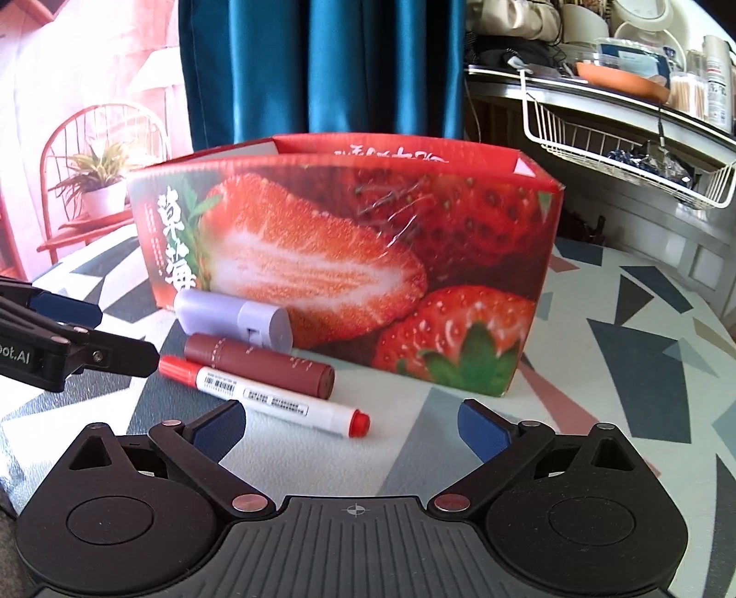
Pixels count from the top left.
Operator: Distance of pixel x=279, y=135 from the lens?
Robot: Approximately 38.4 cm.
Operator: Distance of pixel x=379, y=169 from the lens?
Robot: Approximately 15.0 cm.
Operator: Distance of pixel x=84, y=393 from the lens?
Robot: Approximately 19.1 cm.
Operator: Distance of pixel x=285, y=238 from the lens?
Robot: Approximately 19.0 cm.
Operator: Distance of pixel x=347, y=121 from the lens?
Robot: Approximately 47.5 cm.
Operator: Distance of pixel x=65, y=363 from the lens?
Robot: Approximately 9.5 cm.
